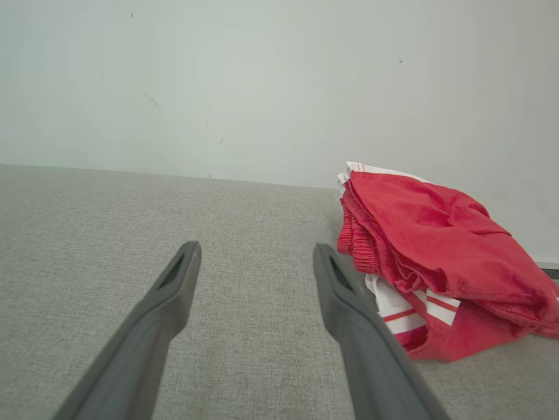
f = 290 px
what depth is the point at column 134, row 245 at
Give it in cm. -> 25.9 cm
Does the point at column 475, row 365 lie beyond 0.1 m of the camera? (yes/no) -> Yes
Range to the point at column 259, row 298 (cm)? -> 22.9 cm
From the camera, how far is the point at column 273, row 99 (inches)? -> 25.0 in
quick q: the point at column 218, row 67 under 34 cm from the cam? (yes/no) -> No
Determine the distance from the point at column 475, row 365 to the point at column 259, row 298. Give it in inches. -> 6.4 in
